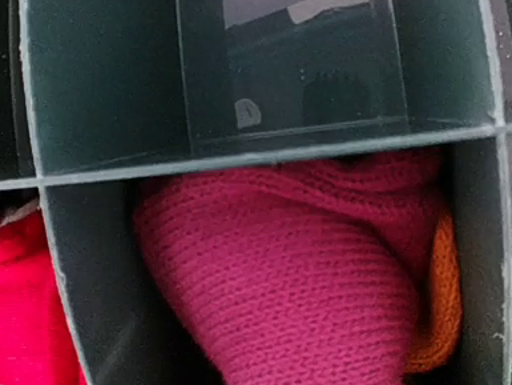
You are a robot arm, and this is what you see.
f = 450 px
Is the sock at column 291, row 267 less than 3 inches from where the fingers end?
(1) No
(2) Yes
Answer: 2
